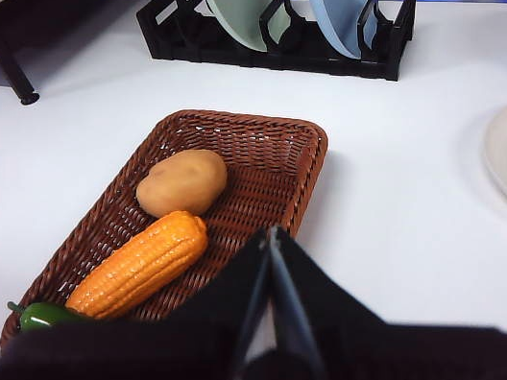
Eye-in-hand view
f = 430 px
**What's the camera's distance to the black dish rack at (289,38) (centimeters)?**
66.6 cm

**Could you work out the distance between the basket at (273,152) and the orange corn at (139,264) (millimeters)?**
181 mm

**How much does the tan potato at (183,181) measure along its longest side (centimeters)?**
8.6 cm

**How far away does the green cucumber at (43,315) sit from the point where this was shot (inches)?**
12.8 in

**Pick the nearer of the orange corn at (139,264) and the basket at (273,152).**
the orange corn

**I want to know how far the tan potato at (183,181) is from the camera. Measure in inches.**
15.8 in

